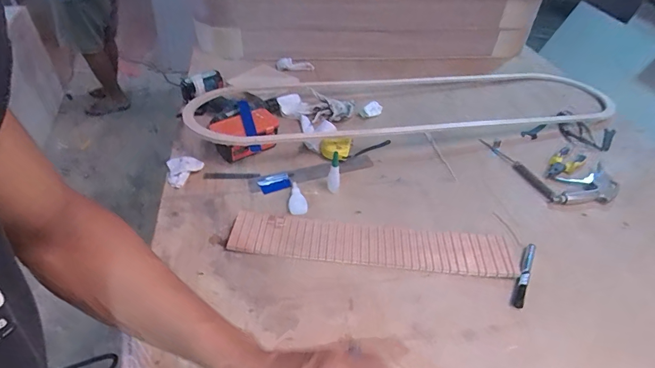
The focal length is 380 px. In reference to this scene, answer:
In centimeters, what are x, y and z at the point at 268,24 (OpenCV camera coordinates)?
(-17.3, -47.0, 113.3)

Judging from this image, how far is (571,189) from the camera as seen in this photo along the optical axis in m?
0.804

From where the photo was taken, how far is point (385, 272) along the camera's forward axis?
65.8cm

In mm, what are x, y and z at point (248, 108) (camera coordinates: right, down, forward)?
(-187, -177, 902)

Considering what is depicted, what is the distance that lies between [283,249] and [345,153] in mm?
284

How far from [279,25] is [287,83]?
186 mm

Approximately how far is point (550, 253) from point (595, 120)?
0.472 metres

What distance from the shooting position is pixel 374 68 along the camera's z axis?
1.282 meters

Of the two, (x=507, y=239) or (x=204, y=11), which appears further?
(x=204, y=11)

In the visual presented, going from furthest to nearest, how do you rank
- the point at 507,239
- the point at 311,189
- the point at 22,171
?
the point at 311,189 → the point at 507,239 → the point at 22,171

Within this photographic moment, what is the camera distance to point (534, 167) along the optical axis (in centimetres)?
89.5

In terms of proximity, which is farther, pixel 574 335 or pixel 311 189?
pixel 311 189

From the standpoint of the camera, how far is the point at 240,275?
0.641 metres

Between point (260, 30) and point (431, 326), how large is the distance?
95.8 centimetres

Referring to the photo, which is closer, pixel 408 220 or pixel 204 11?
pixel 408 220

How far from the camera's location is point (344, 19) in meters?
1.079

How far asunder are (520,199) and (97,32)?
6.866 feet

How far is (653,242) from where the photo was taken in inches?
28.30

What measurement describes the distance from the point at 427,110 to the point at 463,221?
37.2cm

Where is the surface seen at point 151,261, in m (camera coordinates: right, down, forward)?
(-0.181, 0.080, 0.395)

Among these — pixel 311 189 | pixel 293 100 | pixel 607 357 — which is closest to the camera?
pixel 607 357

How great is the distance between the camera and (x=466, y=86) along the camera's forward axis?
1.118 meters

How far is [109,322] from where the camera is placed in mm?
374
